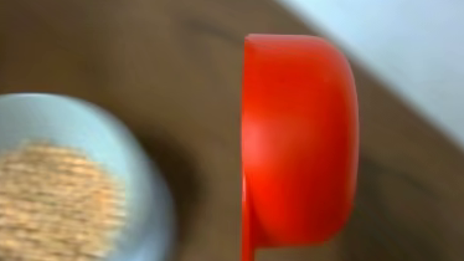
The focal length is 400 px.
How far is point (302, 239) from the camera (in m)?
0.101
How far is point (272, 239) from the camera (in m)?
0.100
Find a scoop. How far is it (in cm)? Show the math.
Location: (298, 81)
Edge pixels: (242, 177), (355, 178)
Size in pixels = √((355 − 242)² + (178 − 177)²) = 113 px
Actual size ≈ 2.8 cm
Distance = focal length × actual size / size in pixels = 400 × 2.8 / 113 = 9.9 cm
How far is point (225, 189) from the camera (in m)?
0.334
